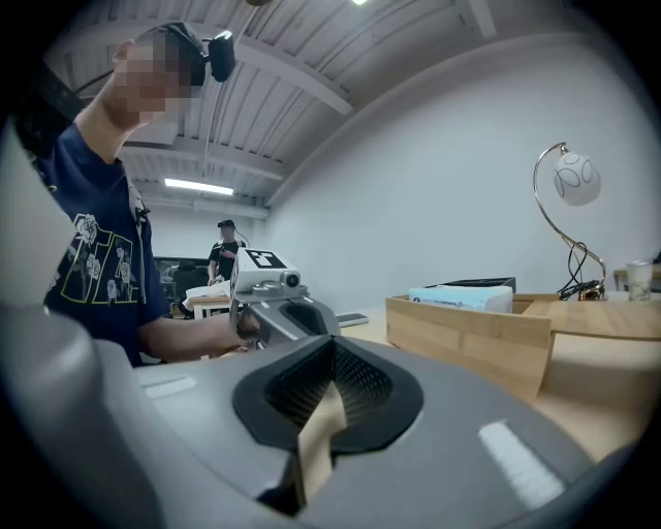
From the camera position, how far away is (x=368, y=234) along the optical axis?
1.56m

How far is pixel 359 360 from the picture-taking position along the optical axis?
0.07m

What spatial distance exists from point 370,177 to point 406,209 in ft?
1.87

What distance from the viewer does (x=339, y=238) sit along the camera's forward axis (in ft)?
6.11

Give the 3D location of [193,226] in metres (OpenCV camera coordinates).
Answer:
(-3.606, -0.819, 3.263)

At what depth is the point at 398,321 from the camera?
274mm

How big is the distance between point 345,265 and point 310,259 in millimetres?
711

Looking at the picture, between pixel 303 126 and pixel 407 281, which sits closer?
pixel 407 281

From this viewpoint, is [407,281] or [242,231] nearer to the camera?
[407,281]

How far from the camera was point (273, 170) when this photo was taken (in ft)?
8.98

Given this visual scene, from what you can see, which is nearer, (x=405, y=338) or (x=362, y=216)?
(x=405, y=338)

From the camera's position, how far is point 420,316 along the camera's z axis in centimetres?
21.5

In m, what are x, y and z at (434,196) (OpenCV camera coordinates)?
(0.823, -0.490, 1.068)

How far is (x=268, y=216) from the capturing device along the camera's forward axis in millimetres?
3841

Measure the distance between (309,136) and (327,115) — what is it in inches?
20.68

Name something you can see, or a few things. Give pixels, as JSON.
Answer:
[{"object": "pack", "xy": [461, 299]}, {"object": "container", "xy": [470, 334]}]

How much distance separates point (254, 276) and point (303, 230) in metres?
2.40

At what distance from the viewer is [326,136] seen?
193.8 cm
